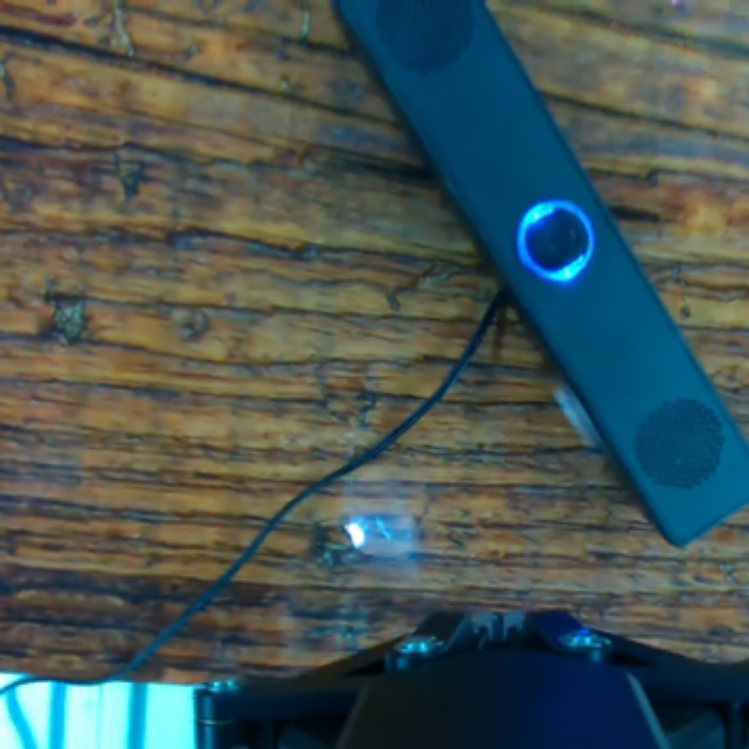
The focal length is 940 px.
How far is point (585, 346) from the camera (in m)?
0.446
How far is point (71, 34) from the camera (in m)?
0.469
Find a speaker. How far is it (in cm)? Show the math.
Position in the image: (435, 48)
Edges: (505, 276), (610, 213)
Apparent size = sqrt((610 - 505)^2 + (276 - 213)^2) = 122 px
Actual size ≈ 5.9 cm
Depth = focal length * actual size / apparent size = 940 * 5.9 / 122 = 45.5 cm
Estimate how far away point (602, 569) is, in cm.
51.4
